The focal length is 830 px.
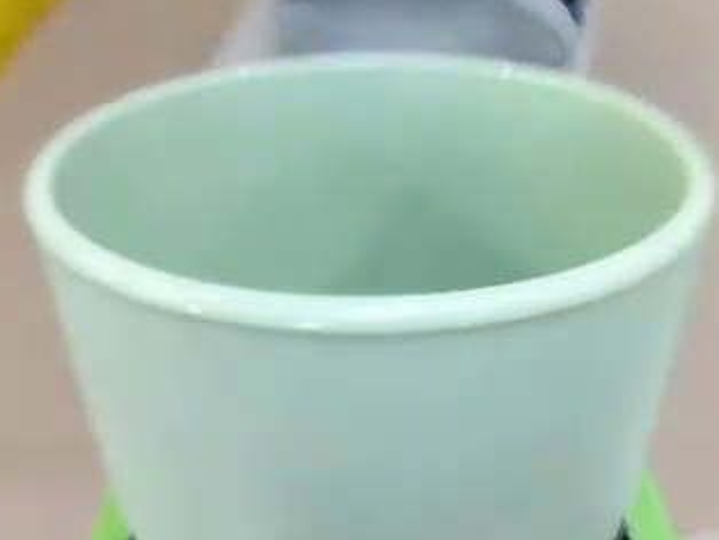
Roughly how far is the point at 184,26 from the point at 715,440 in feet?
1.526

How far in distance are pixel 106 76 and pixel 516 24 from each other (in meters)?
0.297

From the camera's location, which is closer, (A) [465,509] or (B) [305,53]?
(A) [465,509]

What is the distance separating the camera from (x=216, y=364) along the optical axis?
7.4cm

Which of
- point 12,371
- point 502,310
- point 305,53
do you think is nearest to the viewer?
point 502,310

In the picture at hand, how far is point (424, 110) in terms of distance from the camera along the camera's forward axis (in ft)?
0.438

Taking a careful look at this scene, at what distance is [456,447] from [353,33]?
1.540ft

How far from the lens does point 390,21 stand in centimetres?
50.3

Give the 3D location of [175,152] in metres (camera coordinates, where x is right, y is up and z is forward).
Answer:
(-0.027, 0.017, 0.120)

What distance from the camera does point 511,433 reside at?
79 millimetres

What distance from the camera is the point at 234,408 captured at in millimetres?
76

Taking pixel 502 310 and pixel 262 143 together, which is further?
pixel 262 143

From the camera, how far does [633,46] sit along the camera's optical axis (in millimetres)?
575

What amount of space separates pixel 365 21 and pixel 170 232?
0.417 m

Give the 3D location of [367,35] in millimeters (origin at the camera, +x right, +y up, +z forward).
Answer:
(6, 149, 514)

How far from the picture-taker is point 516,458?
81 mm

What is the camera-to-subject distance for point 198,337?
0.073 m

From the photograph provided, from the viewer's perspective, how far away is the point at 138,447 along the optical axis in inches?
3.46

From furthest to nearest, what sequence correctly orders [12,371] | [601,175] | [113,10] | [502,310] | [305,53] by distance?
[113,10], [305,53], [12,371], [601,175], [502,310]

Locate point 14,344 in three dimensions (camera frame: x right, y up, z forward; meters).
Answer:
(-0.210, -0.047, 0.476)

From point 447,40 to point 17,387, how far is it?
33.7 centimetres

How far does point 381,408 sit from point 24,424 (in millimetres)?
433

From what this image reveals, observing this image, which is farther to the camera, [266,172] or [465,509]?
[266,172]
